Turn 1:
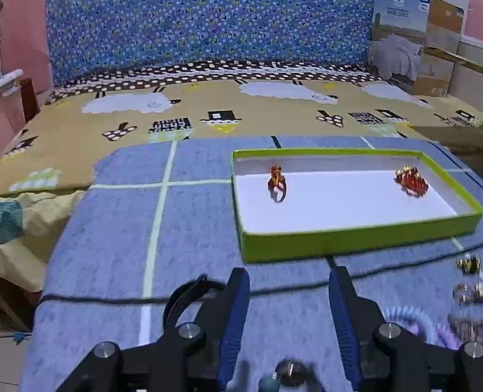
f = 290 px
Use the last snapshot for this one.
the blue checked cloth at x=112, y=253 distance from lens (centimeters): 24.9
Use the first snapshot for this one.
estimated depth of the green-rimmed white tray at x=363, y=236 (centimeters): 23.7
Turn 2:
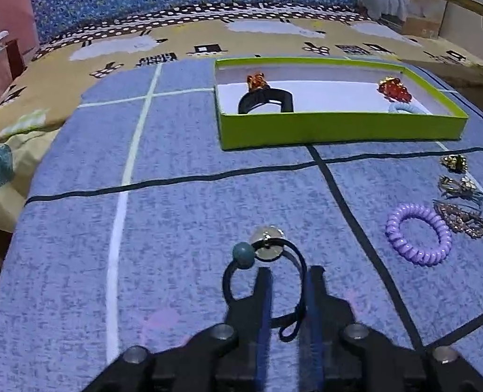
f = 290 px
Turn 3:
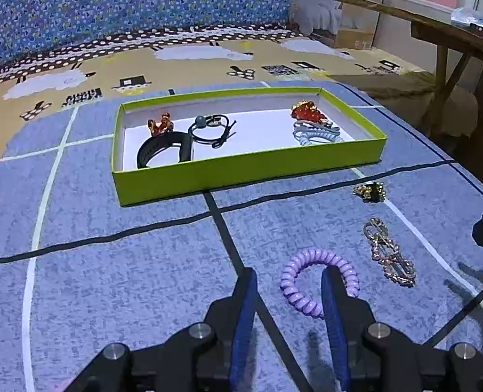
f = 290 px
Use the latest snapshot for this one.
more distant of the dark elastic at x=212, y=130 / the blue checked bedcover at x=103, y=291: dark elastic
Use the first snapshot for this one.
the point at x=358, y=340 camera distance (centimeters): 7.0
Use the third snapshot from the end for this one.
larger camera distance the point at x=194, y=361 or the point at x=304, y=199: point at x=304, y=199
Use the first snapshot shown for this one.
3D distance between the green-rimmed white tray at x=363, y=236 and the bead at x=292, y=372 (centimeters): 13.5
